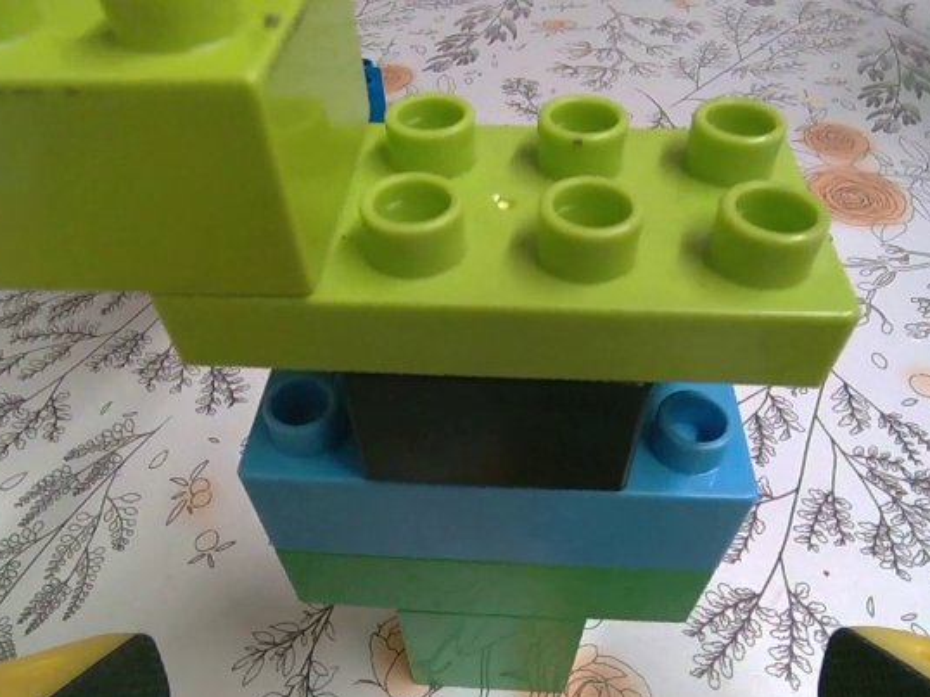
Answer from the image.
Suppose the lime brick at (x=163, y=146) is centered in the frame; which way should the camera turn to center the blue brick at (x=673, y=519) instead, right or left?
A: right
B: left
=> A: right
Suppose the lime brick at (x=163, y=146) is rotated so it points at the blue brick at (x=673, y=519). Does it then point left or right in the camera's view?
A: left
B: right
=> B: right
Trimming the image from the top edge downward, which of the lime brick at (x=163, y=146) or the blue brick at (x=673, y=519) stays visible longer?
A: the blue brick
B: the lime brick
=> A: the blue brick
